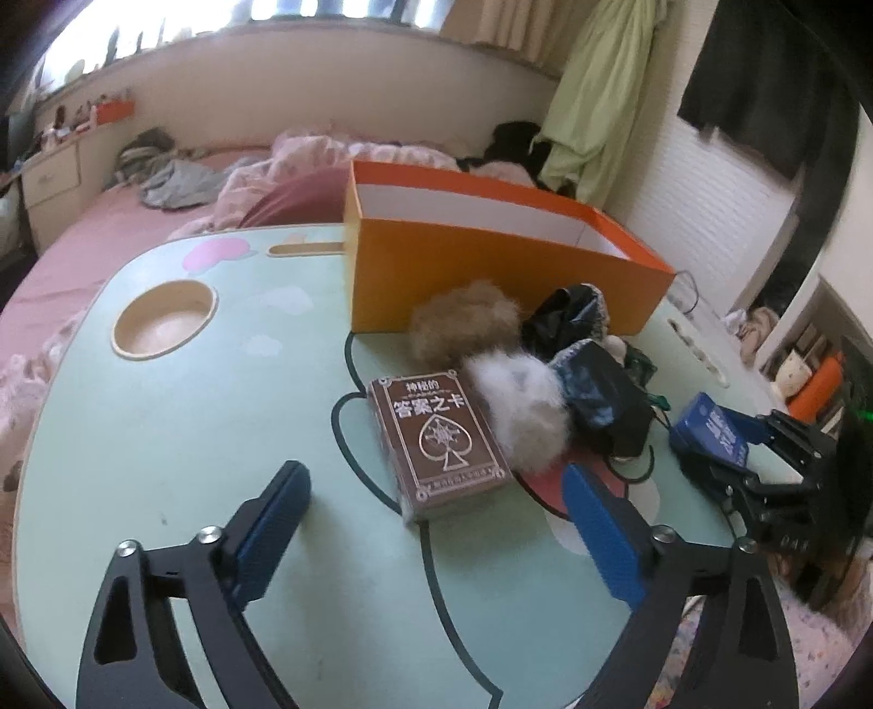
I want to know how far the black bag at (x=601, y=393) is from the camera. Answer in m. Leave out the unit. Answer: 0.124
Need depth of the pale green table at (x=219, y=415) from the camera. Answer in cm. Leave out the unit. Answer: 12.2
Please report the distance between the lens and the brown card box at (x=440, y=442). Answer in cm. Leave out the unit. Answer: 11.6
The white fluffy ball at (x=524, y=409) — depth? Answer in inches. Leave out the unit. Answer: 4.6
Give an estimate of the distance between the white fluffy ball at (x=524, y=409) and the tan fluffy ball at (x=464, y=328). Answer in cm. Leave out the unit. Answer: 4.5
